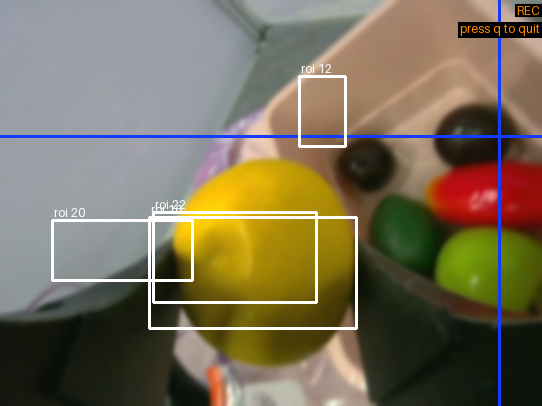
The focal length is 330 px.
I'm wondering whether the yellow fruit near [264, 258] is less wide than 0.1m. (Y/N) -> Y
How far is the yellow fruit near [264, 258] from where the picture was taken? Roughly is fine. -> 0.10m
